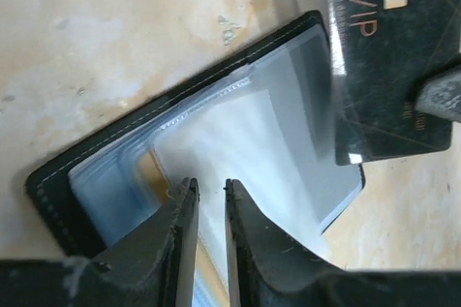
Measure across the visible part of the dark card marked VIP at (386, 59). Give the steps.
True size ≈ 5.1 cm
Edge pixels: (332, 62), (454, 57)
Size in the image = √((454 − 332)² + (62 − 57)²) = 122 px
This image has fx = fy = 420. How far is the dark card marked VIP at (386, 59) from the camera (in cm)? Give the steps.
Distance from the camera = focal length × true size ÷ size in the image = 420 × 5.1 ÷ 122 = 17.6 cm
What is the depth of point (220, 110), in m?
0.167
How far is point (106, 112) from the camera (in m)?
0.141
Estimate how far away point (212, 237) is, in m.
0.167
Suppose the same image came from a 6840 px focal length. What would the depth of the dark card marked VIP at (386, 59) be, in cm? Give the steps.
Distance from the camera = focal length × true size ÷ size in the image = 6840 × 5.1 ÷ 122 = 285.9 cm
